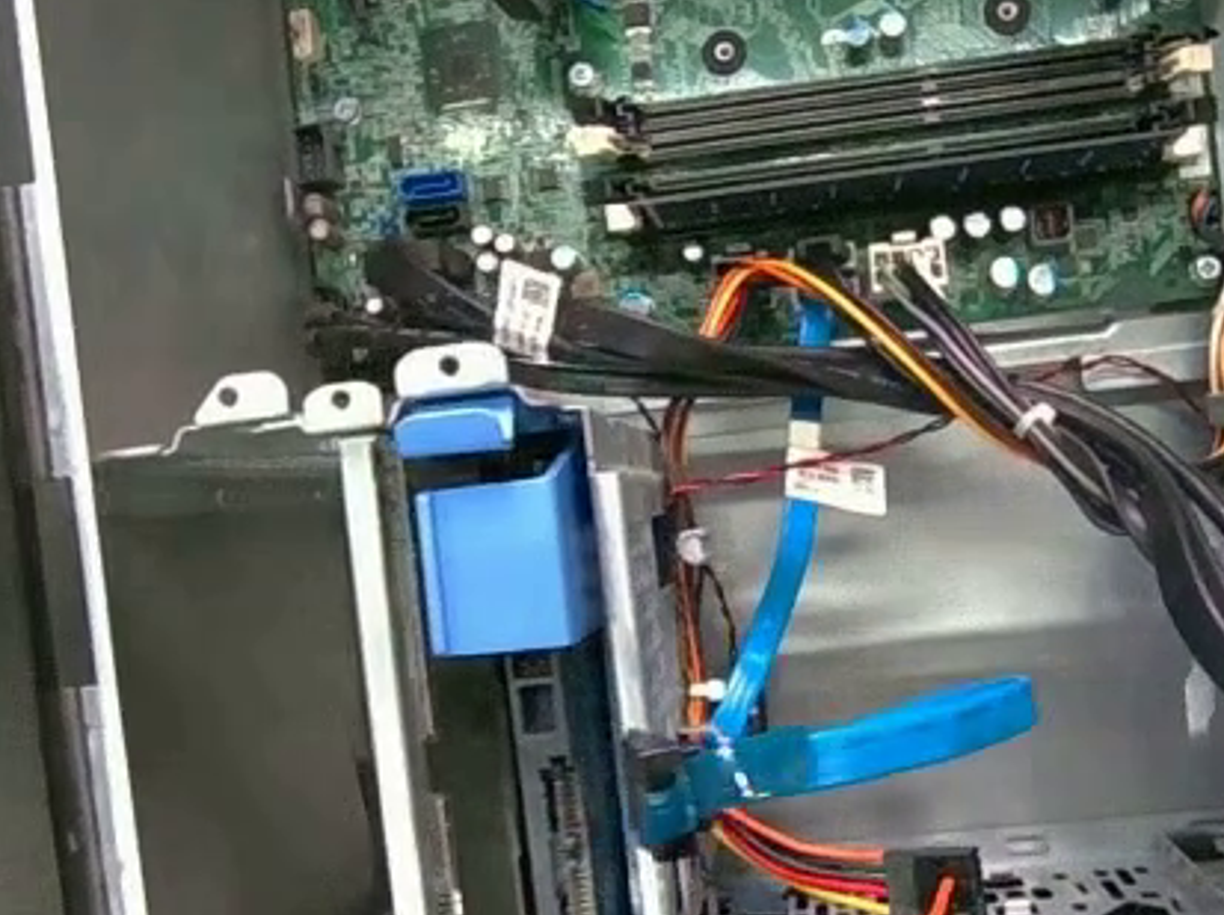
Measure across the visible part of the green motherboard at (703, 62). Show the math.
True size ≈ 23.9 cm
Edge pixels: (294, 62), (1204, 62)
Size in pixels = 1204 − 294 = 910 px
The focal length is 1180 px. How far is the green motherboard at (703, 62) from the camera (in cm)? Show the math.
Distance = focal length × true size / size in pixels = 1180 × 23.9 / 910 = 31.0 cm
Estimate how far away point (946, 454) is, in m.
0.331
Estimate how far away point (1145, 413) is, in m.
0.317
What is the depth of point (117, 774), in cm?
17.8
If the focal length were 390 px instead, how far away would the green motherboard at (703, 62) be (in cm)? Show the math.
Distance = focal length × true size / size in pixels = 390 × 23.9 / 910 = 10.2 cm
